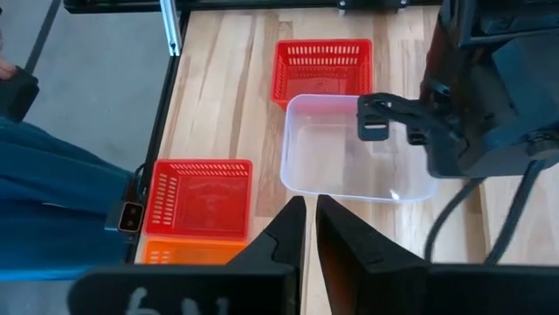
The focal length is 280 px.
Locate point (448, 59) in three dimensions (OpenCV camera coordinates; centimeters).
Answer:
(11.5, -6.9, 19.5)

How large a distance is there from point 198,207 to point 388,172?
30.6 centimetres

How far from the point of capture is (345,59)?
48.2cm

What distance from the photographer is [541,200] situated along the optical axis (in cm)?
35.3

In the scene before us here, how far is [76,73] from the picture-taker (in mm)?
1561

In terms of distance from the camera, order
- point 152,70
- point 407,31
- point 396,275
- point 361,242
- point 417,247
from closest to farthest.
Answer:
point 396,275
point 361,242
point 417,247
point 407,31
point 152,70

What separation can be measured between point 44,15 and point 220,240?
223.7 centimetres

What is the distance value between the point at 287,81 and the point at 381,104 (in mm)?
246

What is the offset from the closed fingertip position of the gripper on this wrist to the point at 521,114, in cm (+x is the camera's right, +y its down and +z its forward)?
(12.1, -4.3, 4.5)

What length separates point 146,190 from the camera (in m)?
0.46

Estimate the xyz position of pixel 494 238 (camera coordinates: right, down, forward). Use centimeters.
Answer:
(26.4, 9.9, 34.8)

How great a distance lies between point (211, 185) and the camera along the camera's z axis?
464mm

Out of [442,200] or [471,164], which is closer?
[471,164]

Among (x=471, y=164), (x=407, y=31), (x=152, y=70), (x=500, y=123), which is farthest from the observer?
(x=152, y=70)

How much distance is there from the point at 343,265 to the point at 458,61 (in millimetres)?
182

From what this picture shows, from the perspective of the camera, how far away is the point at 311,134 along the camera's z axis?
472 millimetres

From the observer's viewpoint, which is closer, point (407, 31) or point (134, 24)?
point (407, 31)

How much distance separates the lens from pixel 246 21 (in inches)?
22.18

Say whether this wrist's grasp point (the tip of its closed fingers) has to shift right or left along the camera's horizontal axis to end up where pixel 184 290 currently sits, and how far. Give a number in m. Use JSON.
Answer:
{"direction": "left", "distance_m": 0.023}

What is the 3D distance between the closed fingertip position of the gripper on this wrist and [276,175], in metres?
0.35

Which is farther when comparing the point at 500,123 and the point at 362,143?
the point at 362,143

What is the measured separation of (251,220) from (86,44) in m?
1.77

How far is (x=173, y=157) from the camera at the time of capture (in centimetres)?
49.3

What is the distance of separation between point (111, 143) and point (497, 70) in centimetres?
155.6

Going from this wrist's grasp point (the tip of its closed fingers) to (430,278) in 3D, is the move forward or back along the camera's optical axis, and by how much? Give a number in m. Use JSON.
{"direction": "back", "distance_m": 0.074}

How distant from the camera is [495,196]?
0.36m

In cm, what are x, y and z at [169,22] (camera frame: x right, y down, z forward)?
(-21.2, -25.3, 51.9)
